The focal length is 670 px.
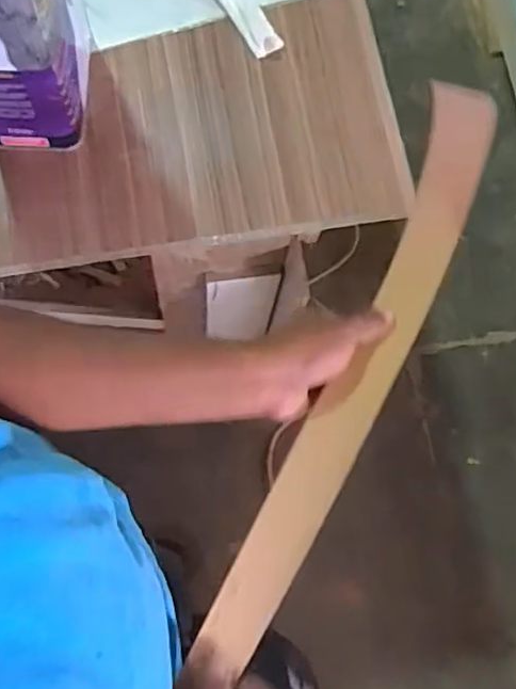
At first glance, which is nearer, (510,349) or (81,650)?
(81,650)

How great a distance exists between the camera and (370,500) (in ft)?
5.125

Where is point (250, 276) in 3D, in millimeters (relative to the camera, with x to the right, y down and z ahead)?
(-15, -112, 1127)

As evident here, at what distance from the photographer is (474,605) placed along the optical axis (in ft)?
4.800

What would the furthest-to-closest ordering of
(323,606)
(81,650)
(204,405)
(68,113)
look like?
(323,606) → (68,113) → (204,405) → (81,650)

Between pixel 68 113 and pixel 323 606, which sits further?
pixel 323 606

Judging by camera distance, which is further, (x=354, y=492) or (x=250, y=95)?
(x=354, y=492)

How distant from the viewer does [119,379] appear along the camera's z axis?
1.489ft

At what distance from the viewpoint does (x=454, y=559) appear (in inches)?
59.12

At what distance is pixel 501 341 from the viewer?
1.628 meters

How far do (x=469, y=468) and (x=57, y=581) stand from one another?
52.67 inches

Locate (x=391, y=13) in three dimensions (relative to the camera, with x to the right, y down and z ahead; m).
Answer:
(0.378, -0.942, 1.953)

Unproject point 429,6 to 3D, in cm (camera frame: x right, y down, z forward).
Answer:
(46.9, -92.9, 189.5)

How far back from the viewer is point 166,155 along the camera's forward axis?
75.8 cm

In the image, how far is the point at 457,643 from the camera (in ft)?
4.678

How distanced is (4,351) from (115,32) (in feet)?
1.839

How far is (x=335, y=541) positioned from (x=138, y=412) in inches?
46.61

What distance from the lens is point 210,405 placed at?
0.474m

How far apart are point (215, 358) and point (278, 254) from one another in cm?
66.7

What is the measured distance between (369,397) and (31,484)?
26.4 centimetres

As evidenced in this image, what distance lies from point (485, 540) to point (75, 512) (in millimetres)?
1317

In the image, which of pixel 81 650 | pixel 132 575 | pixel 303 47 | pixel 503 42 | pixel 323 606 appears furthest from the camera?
pixel 503 42

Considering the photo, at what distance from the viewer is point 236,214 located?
0.729 metres
